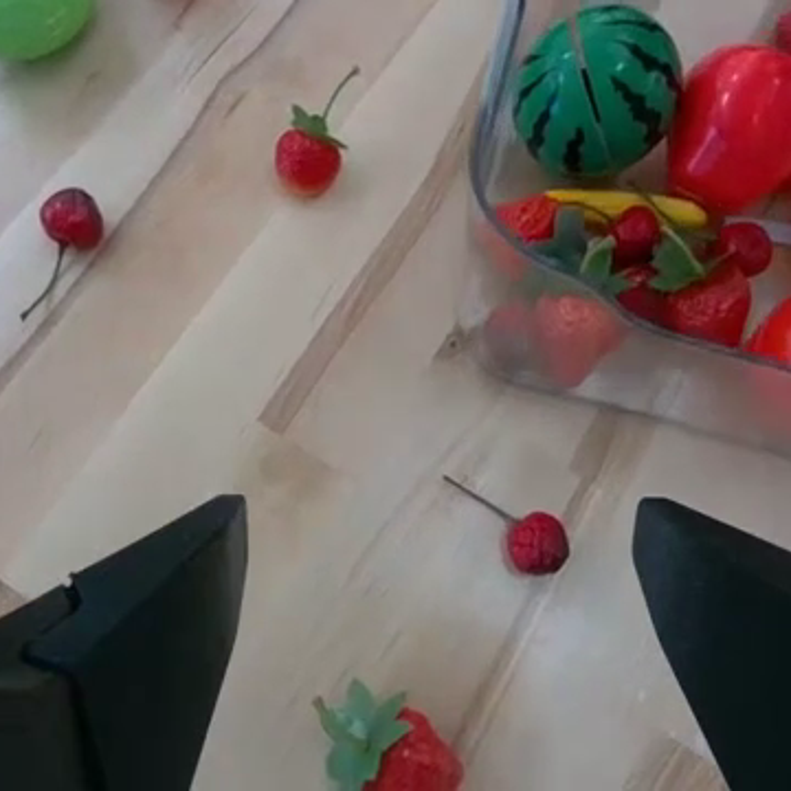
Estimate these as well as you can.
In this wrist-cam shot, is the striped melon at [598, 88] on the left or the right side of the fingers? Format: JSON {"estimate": "right"}
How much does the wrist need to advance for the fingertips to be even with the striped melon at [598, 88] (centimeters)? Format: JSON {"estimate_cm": 18.0}
